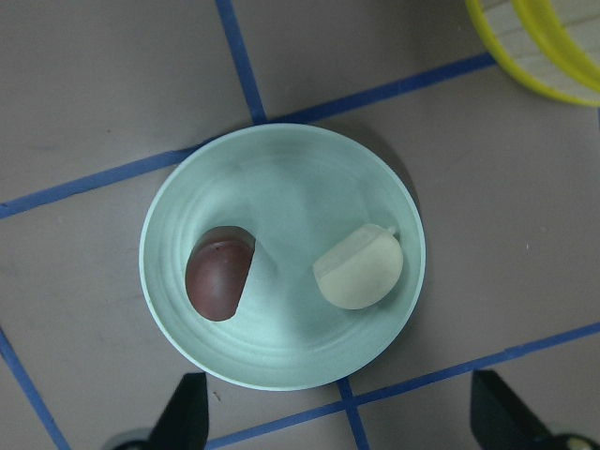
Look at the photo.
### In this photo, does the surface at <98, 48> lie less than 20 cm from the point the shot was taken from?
no

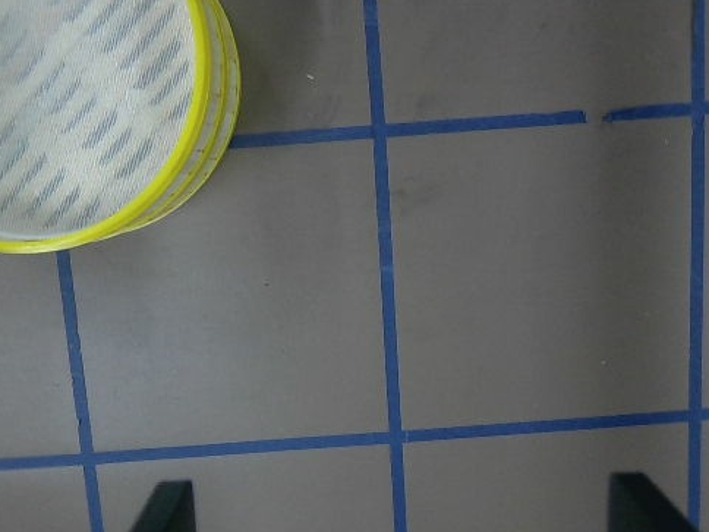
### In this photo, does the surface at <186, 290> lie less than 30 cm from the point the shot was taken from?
no

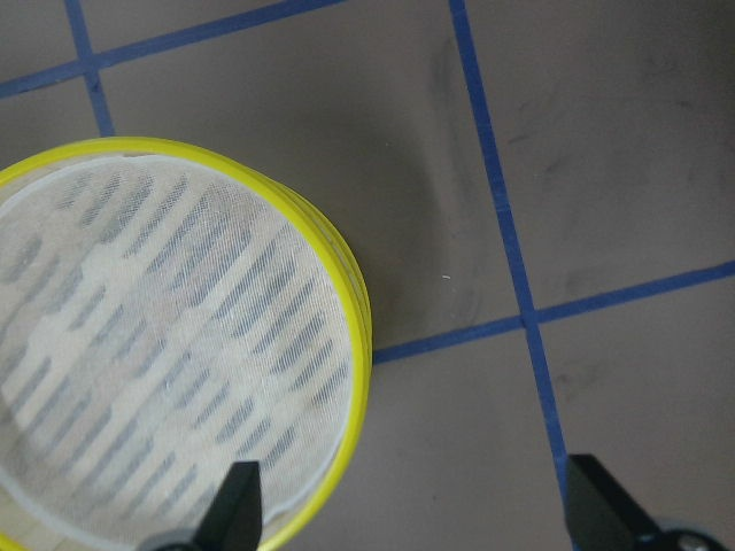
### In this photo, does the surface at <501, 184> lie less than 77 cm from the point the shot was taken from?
yes

